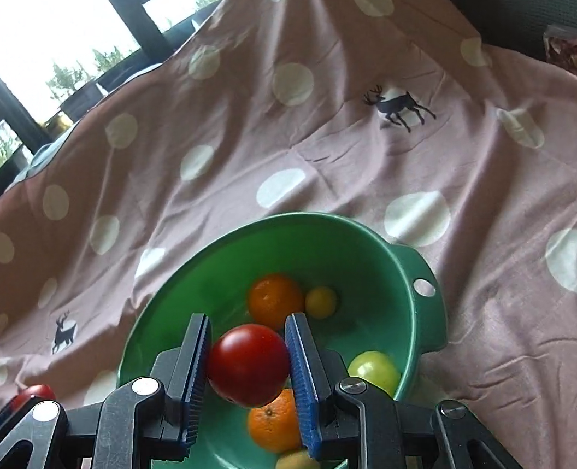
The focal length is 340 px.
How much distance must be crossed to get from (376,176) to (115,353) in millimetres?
351

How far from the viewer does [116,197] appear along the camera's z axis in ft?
1.735

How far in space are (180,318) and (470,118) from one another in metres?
0.402

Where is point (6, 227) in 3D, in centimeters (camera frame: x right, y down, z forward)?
(-60.0, -1.6, 53.8)

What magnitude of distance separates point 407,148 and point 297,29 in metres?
0.269

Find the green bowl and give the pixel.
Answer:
[410, 315]

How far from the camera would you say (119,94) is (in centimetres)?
55.0

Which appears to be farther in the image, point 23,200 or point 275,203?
point 23,200

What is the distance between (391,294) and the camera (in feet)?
0.672

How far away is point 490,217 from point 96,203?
595 mm

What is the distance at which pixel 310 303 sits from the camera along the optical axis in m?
0.258

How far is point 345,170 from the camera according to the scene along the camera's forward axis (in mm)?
389

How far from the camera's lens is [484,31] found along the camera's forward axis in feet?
1.327

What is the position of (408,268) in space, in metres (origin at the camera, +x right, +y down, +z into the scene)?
(0.065, 0.018, 0.175)

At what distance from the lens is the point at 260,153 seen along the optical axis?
0.487 meters

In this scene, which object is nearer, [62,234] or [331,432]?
[331,432]

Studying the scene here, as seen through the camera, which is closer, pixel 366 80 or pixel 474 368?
pixel 474 368

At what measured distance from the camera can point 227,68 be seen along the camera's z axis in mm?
521
